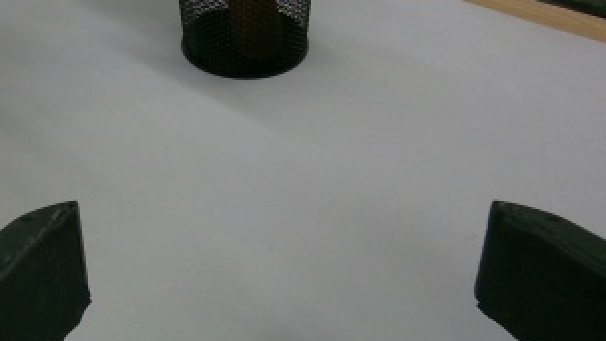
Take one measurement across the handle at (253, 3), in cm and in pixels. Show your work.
Actual size ≈ 2.5 cm
Edges: (230, 6), (276, 1)
Size in the image = √((276 − 230)² + (6 − 1)²) = 46 px
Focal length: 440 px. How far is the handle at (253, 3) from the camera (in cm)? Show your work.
Distance = focal length × actual size ÷ size in the image = 440 × 2.5 ÷ 46 = 23.9 cm
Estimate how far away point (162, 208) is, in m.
0.194
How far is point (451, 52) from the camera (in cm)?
28.6
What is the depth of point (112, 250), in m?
0.178
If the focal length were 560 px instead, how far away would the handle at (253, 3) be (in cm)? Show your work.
Distance = focal length × actual size ÷ size in the image = 560 × 2.5 ÷ 46 = 30.4 cm
